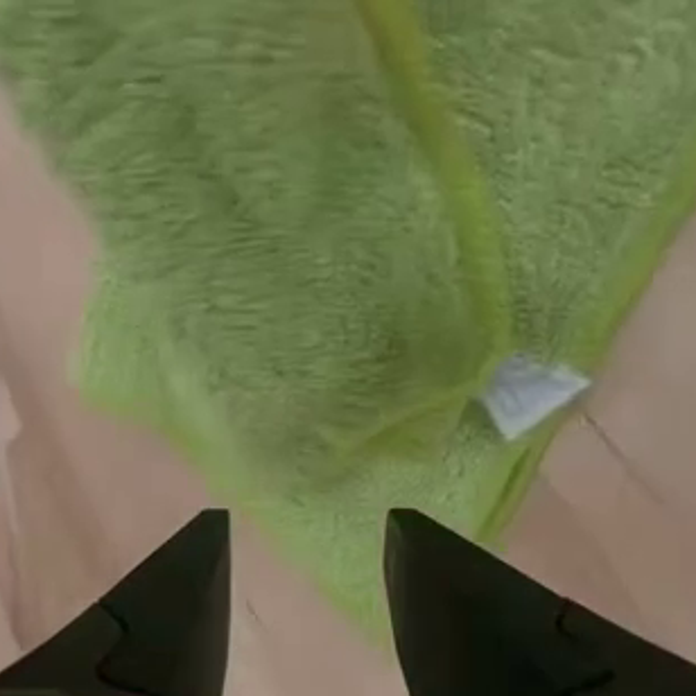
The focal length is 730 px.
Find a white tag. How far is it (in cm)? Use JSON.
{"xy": [529, 392], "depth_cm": 16.0}
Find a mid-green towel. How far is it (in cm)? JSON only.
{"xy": [387, 179], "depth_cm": 16.9}
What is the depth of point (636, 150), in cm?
14.9
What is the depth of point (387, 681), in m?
0.178
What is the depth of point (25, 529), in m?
0.257
